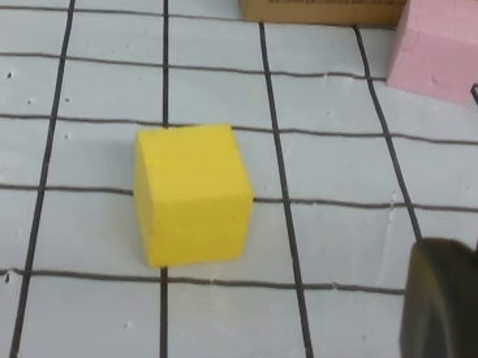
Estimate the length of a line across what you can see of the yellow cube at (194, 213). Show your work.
Actual size ≈ 5.1 cm
Endpoints: (185, 127), (200, 261)
Apparent size = √((200 - 185)² + (261 - 127)²) = 135 px
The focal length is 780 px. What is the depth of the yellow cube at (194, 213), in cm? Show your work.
Distance from the camera = focal length × actual size / apparent size = 780 × 5.1 / 135 = 29.5 cm
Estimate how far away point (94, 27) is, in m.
0.412
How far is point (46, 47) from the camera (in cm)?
39.7
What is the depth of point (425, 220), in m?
0.324
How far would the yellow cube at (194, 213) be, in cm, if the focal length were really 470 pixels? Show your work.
Distance from the camera = focal length × actual size / apparent size = 470 × 5.1 / 135 = 17.8 cm
